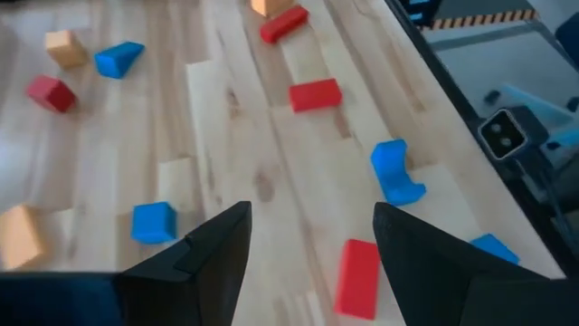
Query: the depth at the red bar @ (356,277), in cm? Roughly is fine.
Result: 24 cm
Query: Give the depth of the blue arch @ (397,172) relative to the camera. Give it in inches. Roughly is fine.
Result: 12 in
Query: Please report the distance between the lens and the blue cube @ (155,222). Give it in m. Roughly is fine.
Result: 0.26 m
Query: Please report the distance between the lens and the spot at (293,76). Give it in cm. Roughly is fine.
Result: 38 cm
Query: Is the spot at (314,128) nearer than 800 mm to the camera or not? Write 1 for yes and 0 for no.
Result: 1
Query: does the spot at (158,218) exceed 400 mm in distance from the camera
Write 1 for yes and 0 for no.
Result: 0
